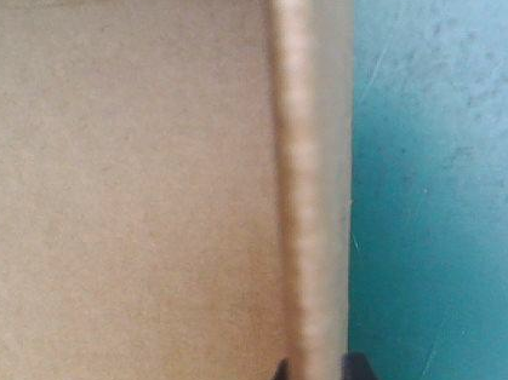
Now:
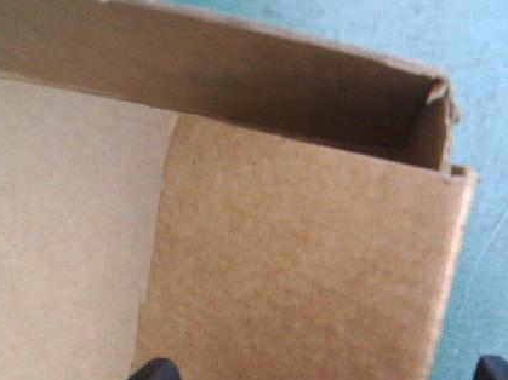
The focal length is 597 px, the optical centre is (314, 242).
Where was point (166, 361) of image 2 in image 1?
on the gripper
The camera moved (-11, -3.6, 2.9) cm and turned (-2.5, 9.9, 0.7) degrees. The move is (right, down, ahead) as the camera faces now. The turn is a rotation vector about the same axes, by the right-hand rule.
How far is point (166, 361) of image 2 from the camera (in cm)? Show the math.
Match in image 1: it moves with the camera, so can't triangulate
Depth by eye ≈ 11.6 cm
